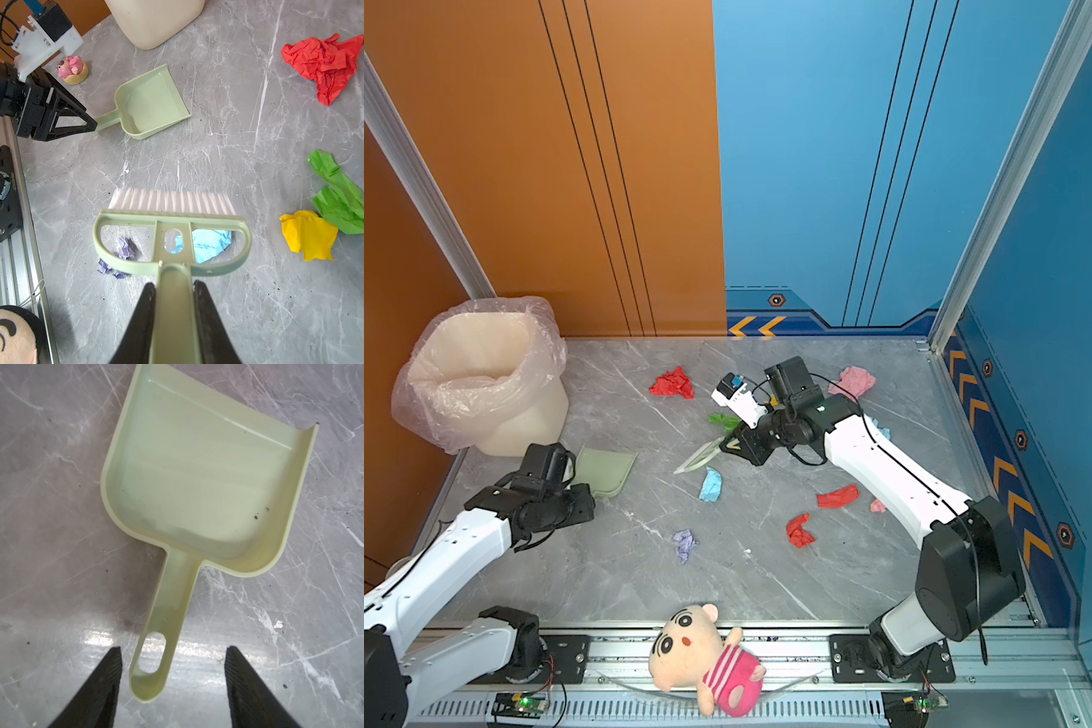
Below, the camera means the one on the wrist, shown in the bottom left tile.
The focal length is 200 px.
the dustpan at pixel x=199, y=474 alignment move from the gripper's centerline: Right 0.8 inches, then up 2.5 inches.
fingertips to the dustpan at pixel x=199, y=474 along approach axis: 3.5 inches.
